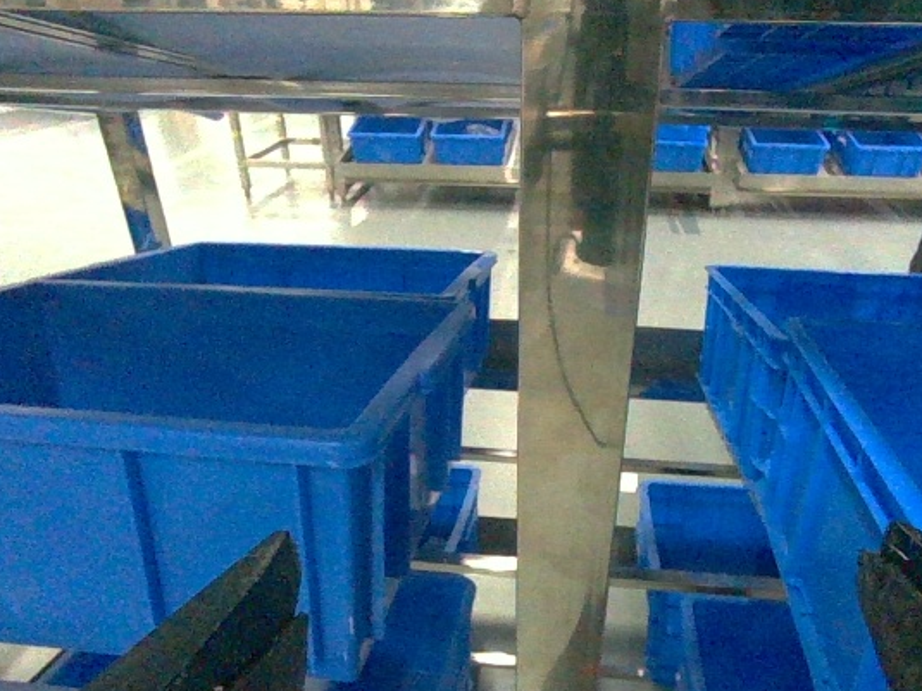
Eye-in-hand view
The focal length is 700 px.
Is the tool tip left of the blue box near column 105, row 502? no
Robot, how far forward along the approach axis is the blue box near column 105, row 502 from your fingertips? Roughly 23.4 cm ahead of the tips.
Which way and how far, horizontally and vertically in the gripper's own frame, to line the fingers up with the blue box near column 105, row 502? You'd move 25.0 cm left and 19.1 cm down.
